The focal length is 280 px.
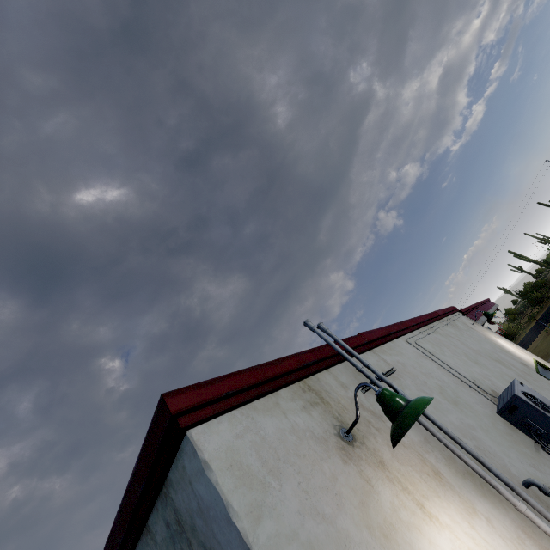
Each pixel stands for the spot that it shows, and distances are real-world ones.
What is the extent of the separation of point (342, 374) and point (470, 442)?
150 cm

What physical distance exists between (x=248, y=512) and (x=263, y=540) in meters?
0.13

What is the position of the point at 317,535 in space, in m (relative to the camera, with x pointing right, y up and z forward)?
(0.23, -1.44, 1.52)

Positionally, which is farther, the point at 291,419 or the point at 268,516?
the point at 291,419

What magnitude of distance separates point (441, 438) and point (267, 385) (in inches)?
68.8

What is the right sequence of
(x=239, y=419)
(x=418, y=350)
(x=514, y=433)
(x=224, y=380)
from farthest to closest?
1. (x=418, y=350)
2. (x=514, y=433)
3. (x=224, y=380)
4. (x=239, y=419)

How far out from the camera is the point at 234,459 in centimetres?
171

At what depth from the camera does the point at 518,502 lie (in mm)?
2229

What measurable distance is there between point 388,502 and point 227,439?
1189 mm

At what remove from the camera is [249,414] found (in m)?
2.06

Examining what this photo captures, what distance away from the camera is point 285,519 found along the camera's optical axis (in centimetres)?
152

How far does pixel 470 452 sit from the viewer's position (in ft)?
8.50

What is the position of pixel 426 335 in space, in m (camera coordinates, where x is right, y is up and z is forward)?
(3.12, -1.25, 5.66)

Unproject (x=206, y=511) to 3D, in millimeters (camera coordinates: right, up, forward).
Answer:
(-394, -1365, 1586)

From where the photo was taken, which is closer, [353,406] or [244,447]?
[244,447]

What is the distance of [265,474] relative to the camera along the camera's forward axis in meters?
1.70

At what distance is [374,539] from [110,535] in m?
2.16

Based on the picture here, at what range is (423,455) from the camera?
8.00 feet

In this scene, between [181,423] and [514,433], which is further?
[514,433]

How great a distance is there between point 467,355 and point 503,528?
421cm

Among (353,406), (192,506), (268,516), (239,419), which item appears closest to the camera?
(268,516)

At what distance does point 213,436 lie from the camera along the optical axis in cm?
178

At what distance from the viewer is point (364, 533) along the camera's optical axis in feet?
5.36
